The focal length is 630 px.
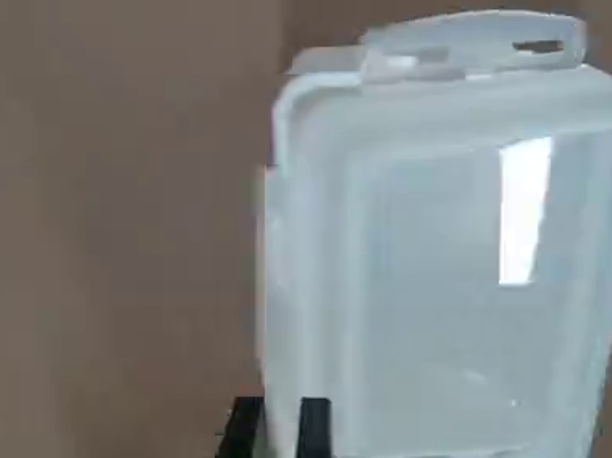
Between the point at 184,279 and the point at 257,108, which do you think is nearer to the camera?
the point at 257,108

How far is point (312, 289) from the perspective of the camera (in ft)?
0.925

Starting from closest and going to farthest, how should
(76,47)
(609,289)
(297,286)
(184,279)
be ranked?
(297,286) < (609,289) < (76,47) < (184,279)

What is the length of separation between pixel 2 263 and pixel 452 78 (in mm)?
310

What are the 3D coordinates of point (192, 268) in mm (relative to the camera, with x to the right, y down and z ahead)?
(-74, 26, 414)

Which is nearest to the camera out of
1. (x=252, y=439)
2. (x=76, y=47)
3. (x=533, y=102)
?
(x=252, y=439)

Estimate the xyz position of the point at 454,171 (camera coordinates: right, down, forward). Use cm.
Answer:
(7.5, -2.9, 31.3)

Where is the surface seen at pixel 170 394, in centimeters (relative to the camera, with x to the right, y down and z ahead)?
(-9.8, 12.0, 46.0)

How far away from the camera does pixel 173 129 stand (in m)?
0.371

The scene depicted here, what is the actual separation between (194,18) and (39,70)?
93 millimetres

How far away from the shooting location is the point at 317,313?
28.9 cm

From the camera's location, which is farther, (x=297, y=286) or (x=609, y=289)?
(x=609, y=289)

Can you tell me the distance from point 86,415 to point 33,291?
10.9 cm

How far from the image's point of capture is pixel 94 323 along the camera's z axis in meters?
0.429

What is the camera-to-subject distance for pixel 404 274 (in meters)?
0.350

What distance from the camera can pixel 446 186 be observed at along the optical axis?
324 mm

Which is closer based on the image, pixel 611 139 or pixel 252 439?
pixel 252 439

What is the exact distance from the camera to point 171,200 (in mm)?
392

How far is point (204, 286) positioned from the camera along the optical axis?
0.420m

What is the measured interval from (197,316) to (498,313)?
198mm

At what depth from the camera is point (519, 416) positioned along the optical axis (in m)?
0.371

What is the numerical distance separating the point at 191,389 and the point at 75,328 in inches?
3.66
